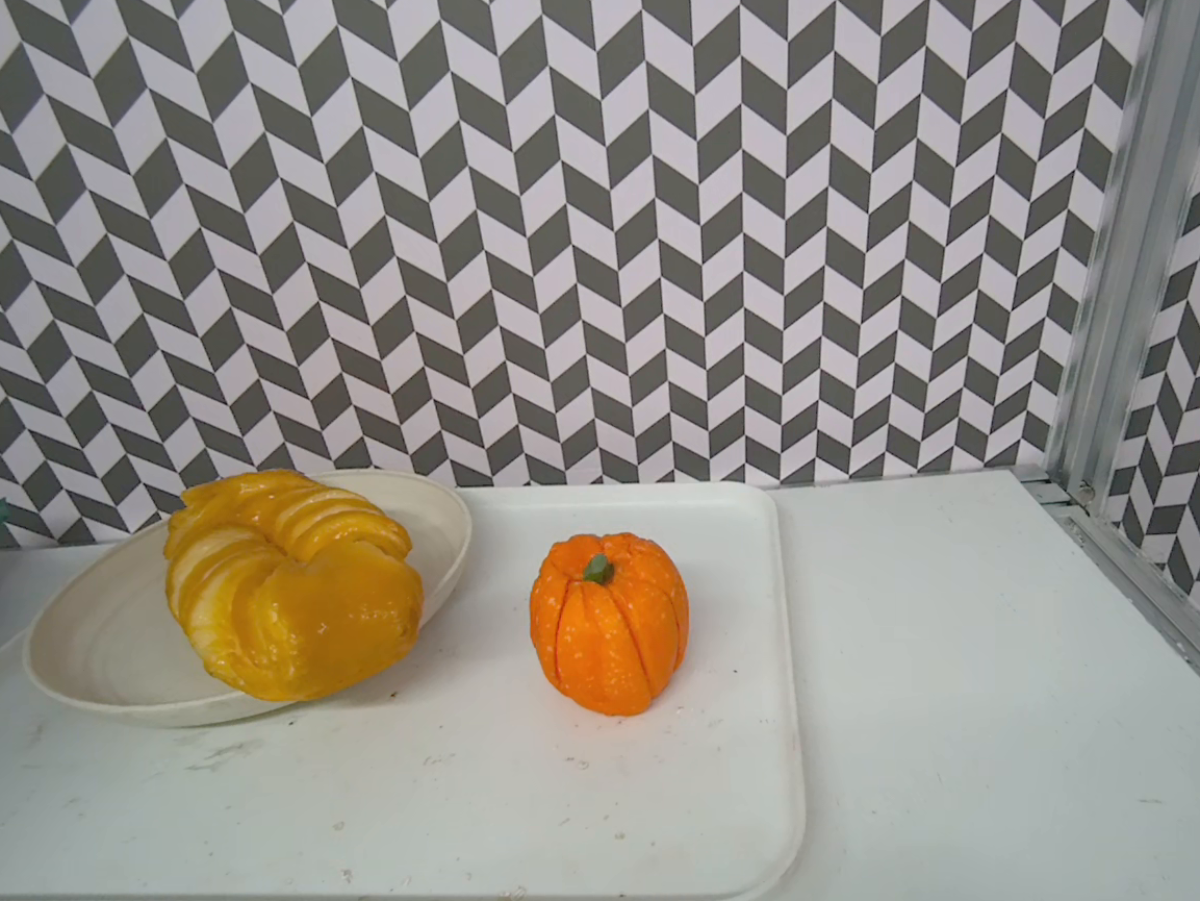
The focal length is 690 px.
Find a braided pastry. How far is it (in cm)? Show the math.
Pixel: (291, 584)
Opposite edges: (166, 585), (422, 585)
Size in the image = 422 − 166 = 256 px
True size ≈ 11.0 cm
Distance = focal length × true size ÷ size in the image = 690 × 11.0 ÷ 256 = 29.6 cm
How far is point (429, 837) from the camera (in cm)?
25.5
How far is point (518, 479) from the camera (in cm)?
47.9
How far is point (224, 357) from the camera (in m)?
0.42
